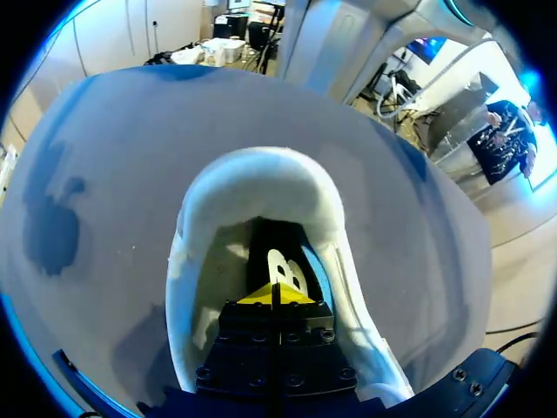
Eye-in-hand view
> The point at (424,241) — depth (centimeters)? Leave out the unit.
20.1
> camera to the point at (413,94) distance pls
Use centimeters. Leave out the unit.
130.2
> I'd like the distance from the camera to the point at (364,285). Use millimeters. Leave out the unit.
160
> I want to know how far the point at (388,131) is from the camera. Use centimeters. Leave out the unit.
27.0
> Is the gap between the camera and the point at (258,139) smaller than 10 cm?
no
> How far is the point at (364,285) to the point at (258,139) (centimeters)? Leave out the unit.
19.1
